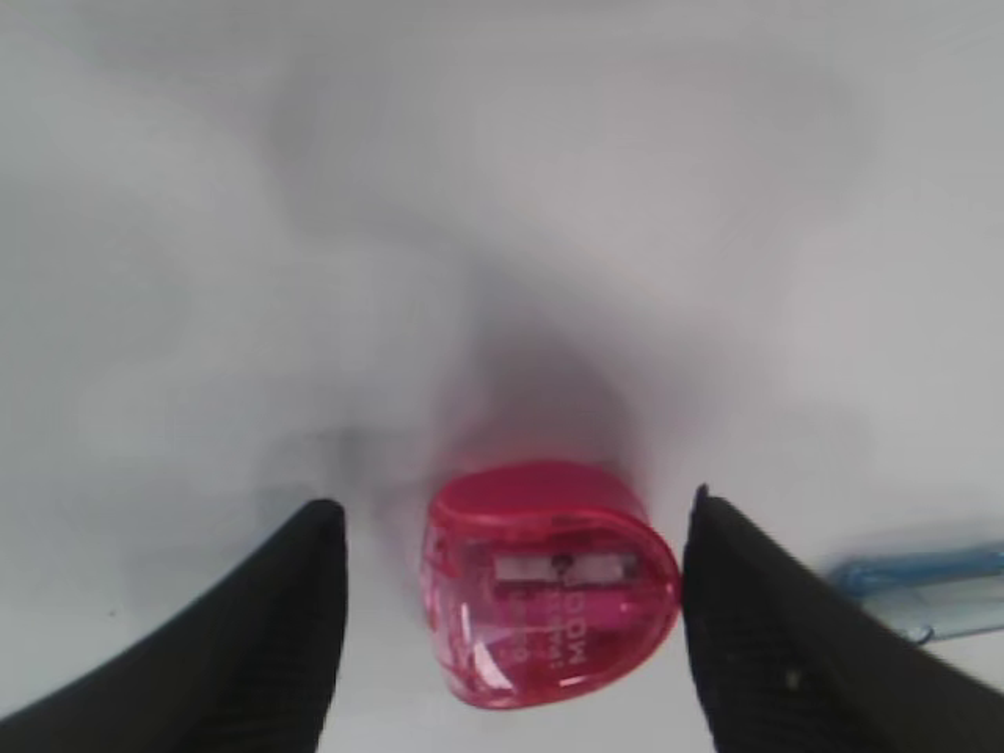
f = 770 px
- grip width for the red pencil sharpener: 4 centimetres
